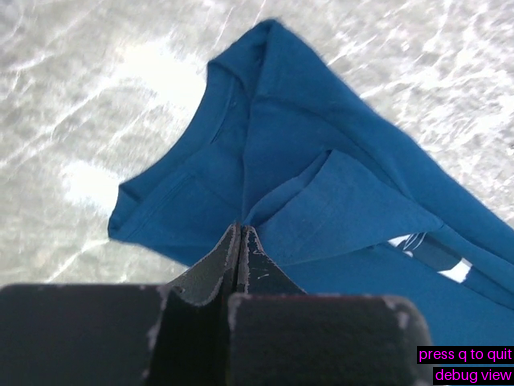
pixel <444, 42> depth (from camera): 12 inches
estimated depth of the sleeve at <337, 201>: 12 inches
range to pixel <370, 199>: 12 inches
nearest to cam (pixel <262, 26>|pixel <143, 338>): Pixel <143, 338>
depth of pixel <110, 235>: 11 inches
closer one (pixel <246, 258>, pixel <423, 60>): Pixel <246, 258>
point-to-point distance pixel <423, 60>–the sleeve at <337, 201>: 7 inches
